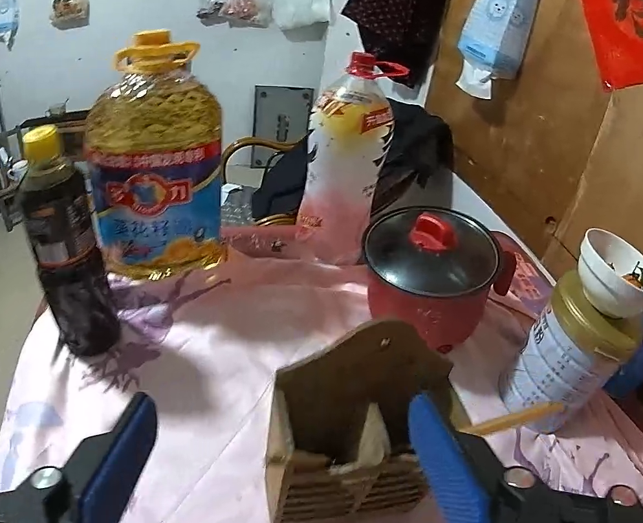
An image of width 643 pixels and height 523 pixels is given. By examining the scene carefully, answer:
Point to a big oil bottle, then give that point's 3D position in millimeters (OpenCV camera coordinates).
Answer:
(154, 177), at (-176, -93, 395)

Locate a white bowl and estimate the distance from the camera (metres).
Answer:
(614, 274), 0.315 metres

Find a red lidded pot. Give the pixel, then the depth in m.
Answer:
(433, 274), 0.422 m

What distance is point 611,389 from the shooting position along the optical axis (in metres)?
0.472

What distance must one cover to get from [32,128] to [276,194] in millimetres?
1804

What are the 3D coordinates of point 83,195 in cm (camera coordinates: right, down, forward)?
(-22.3, -6.7, 32.6)

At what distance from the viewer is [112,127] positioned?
1.199 feet

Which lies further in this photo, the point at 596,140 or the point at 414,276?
the point at 596,140

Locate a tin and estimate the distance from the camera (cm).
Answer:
(568, 358), 36.9 cm

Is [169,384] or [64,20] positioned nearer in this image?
[169,384]

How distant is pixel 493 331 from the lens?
53.8 cm

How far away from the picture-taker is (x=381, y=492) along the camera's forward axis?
28.2 centimetres

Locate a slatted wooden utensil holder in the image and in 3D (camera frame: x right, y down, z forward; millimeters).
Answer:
[348,475], at (22, 149, 251)

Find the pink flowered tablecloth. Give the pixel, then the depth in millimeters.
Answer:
[187, 371], 421 millimeters

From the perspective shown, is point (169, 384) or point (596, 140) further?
point (596, 140)

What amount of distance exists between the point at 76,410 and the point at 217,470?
0.562ft

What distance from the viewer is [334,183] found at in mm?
500

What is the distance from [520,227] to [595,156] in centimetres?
26.8

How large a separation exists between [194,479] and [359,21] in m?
1.210

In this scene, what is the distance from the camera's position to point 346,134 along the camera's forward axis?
17.91 inches

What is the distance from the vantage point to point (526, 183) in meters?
0.807

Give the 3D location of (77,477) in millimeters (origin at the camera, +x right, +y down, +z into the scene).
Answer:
(-54, 48, 67)

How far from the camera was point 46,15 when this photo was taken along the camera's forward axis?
1.559 meters
